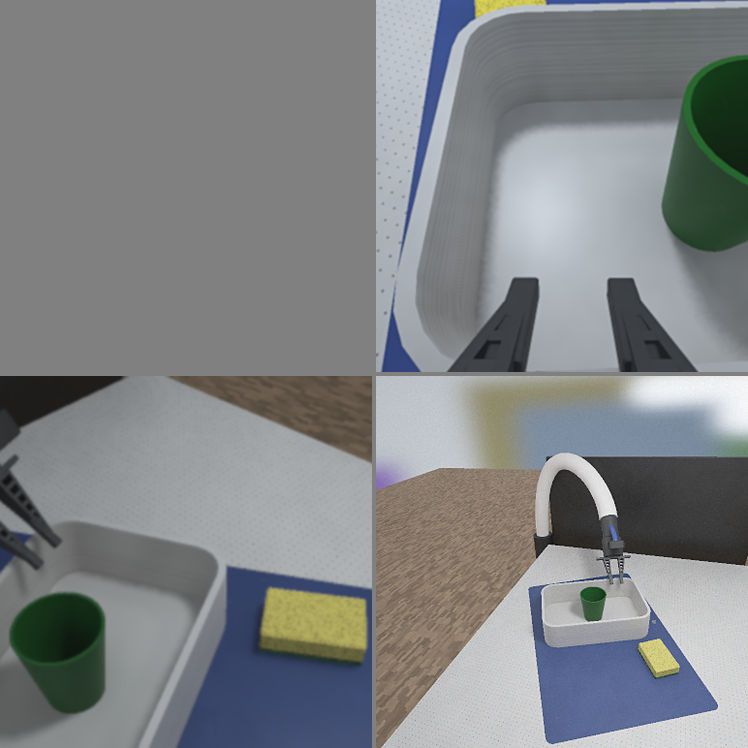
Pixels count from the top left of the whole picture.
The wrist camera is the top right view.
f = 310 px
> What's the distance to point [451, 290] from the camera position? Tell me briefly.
Somewhere near 13.6 centimeters.
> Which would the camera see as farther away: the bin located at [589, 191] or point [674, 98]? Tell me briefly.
It's point [674, 98].
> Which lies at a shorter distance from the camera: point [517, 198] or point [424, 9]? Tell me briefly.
Point [517, 198] is nearer the lens.
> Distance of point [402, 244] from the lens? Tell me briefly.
The camera is 19.1 centimeters from point [402, 244].
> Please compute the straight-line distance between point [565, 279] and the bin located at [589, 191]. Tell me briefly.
~5.8 centimeters
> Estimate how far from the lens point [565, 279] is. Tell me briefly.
The camera is 17.3 centimeters from point [565, 279].
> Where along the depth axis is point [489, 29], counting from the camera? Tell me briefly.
It's 18.2 centimeters away.
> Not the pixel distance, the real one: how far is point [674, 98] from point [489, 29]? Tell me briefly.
It's about 14.3 centimeters.
